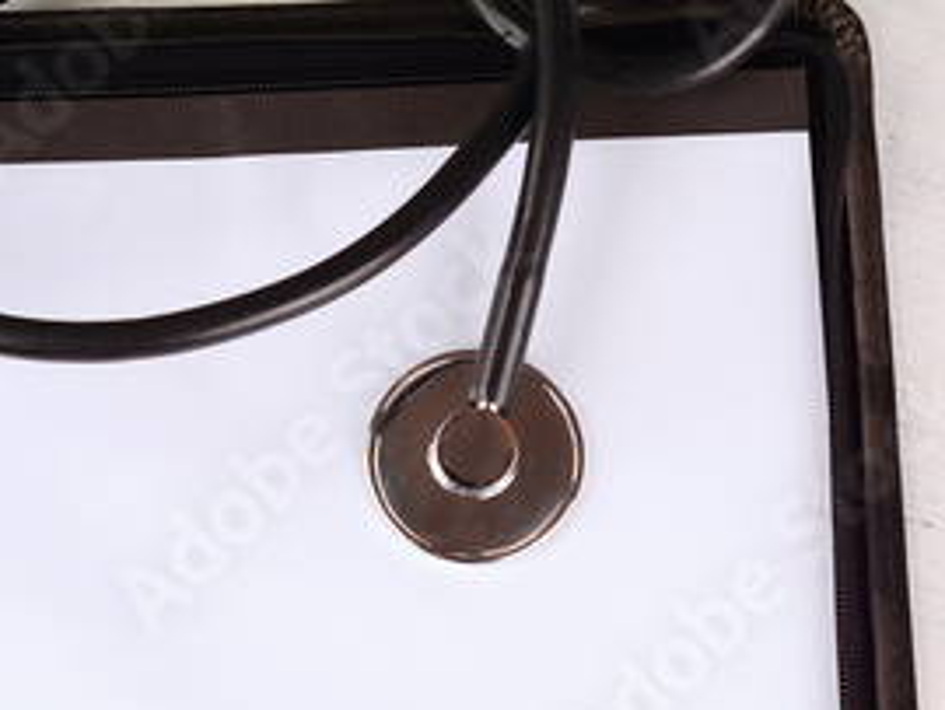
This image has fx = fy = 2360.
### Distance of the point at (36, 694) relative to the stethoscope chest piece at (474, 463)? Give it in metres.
around 0.112 m

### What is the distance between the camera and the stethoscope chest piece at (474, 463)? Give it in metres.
around 0.529 m

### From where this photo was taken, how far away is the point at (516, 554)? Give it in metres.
around 0.536 m

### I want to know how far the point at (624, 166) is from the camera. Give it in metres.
around 0.542 m

